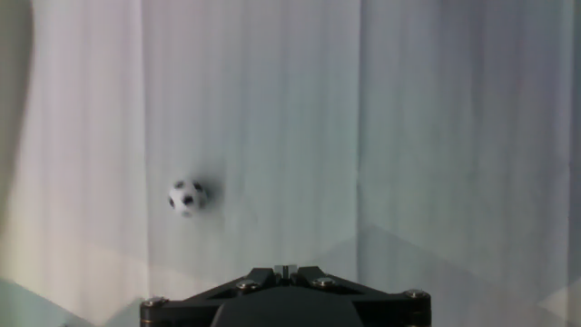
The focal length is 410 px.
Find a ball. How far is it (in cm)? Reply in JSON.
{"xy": [188, 195], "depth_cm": 39.1}
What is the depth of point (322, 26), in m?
0.419
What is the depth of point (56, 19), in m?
0.411
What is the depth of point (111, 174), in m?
0.420
